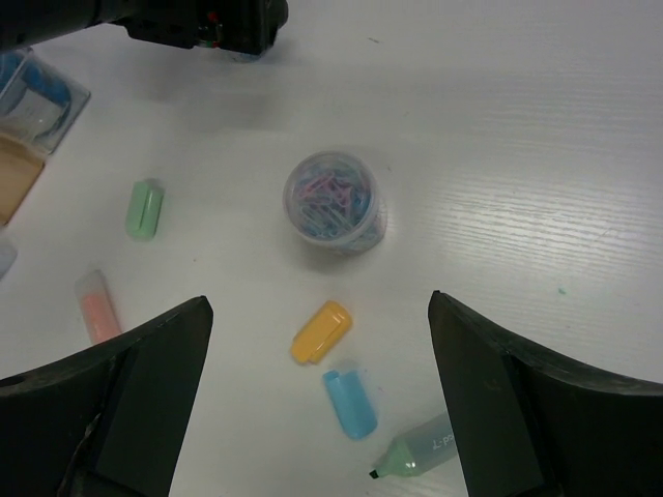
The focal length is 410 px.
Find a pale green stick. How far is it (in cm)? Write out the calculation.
Position in the image: (145, 207)
Edges: (129, 206), (159, 212)
Size in pixels = √((159 - 129)² + (212 - 206)²) = 31 px
Real size ≈ 2.4 cm
Distance = focal length · real size / size in pixels = 410 · 2.4 / 31 = 31.7 cm
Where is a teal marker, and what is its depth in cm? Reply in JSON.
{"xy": [414, 450], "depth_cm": 24.9}
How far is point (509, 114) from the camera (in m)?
0.28
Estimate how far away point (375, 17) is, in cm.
32.4
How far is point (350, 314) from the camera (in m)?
0.29
